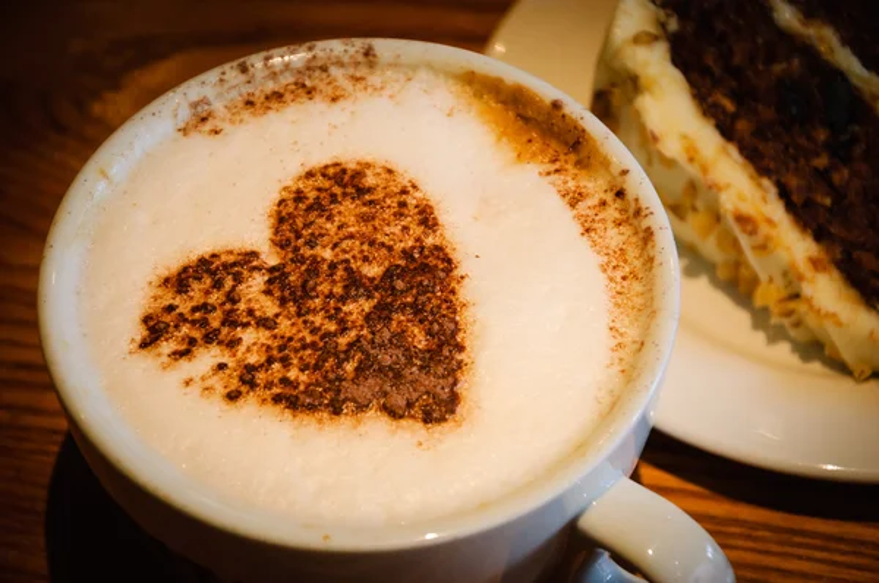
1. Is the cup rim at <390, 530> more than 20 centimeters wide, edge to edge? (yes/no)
No
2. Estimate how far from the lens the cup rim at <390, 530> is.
17.2 centimeters
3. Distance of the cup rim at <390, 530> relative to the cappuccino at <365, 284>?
5.0 centimeters
